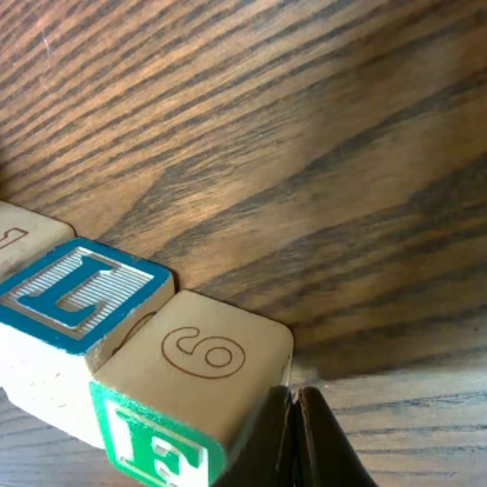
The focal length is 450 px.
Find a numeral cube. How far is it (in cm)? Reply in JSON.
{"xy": [61, 315], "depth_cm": 8.9}
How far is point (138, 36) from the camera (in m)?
0.08
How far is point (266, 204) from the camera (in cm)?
8.5
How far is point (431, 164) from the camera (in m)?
0.07
